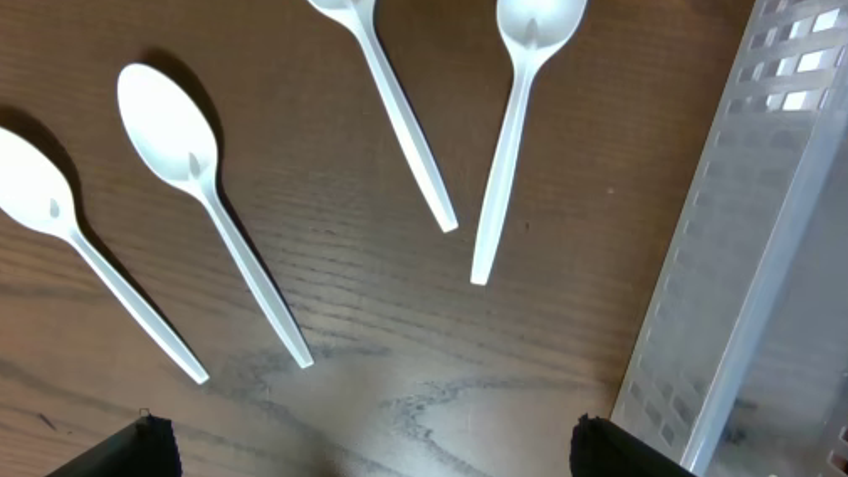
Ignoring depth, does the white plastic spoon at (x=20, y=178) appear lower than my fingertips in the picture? no
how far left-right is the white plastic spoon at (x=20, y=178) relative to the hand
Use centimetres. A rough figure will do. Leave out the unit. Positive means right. -17
